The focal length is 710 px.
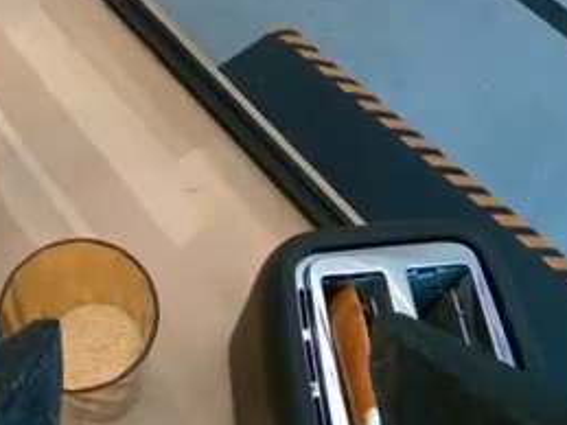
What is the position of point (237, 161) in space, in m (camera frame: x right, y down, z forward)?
(-0.042, -0.045, 0.625)

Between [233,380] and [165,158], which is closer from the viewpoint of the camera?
[233,380]

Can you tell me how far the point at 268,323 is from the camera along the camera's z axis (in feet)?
1.286

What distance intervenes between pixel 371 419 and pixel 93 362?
0.634 feet

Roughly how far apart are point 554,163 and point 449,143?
0.764 ft

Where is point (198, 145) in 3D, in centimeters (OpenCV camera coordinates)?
(-7.7, -5.9, 62.7)

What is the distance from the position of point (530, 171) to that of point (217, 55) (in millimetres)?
762

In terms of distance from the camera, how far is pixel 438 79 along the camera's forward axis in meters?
1.808

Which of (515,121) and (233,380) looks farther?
(515,121)

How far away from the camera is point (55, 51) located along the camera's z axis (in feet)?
2.140

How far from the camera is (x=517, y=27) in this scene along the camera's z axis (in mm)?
1920

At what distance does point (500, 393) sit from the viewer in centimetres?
8.2

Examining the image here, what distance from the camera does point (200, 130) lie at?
634 mm

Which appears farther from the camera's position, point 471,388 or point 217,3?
point 217,3

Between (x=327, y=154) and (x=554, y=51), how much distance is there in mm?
710

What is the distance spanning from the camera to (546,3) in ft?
6.472

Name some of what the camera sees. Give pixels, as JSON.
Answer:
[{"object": "toasted round", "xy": [362, 397]}]

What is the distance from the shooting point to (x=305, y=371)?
366 millimetres
